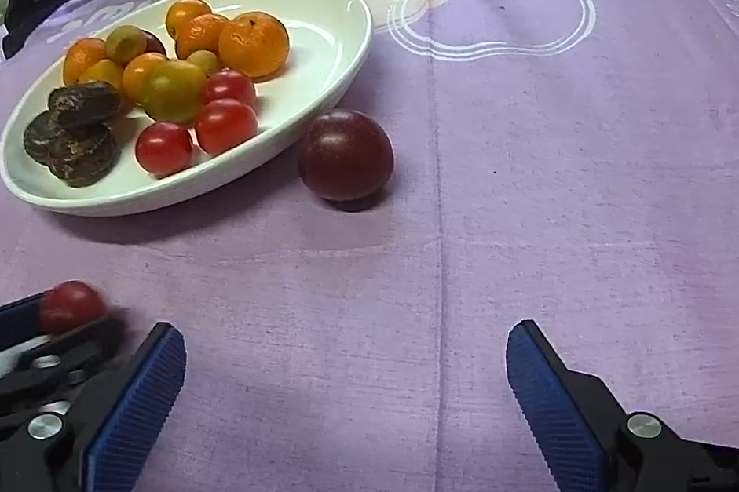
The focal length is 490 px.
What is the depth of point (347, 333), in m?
0.176
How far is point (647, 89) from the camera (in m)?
0.228
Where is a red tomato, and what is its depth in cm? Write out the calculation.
Position in the image: (224, 123)
Edge pixels: (197, 138), (251, 108)
Size in the image = √((251 - 197)² + (138 - 108)²) = 62 px
True size ≈ 3.1 cm
Distance from the camera = focal length · true size / size in the image = 490 · 3.1 / 62 = 24.5 cm
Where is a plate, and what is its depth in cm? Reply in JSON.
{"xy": [325, 17], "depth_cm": 31.7}
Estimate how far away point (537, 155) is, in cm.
21.4
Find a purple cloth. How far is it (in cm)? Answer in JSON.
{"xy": [621, 165], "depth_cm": 19.9}
